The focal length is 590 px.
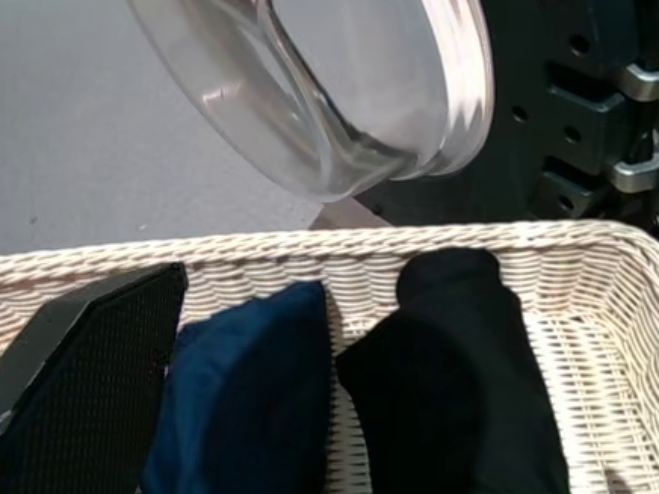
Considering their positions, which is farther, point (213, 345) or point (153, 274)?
point (213, 345)

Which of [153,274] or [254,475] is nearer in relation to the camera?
[153,274]

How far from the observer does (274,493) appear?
28.0cm

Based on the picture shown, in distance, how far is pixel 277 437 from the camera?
291 mm

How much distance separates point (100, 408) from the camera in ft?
0.269

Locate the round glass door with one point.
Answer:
[315, 32]

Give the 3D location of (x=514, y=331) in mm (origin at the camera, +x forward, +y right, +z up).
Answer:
(304, 97, -44)

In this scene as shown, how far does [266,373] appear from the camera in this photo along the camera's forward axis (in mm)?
300

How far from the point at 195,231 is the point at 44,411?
796 millimetres

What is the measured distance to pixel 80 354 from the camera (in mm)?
78

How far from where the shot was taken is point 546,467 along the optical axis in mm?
257

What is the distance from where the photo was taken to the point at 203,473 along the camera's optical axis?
10.87 inches

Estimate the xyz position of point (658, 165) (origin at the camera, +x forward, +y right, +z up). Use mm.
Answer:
(285, 168, 42)

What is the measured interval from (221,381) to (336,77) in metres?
0.169

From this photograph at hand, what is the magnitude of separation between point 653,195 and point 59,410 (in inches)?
12.47

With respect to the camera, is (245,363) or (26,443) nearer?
(26,443)

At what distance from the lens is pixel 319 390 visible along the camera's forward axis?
0.314 m

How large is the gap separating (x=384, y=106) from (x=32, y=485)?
0.932 feet
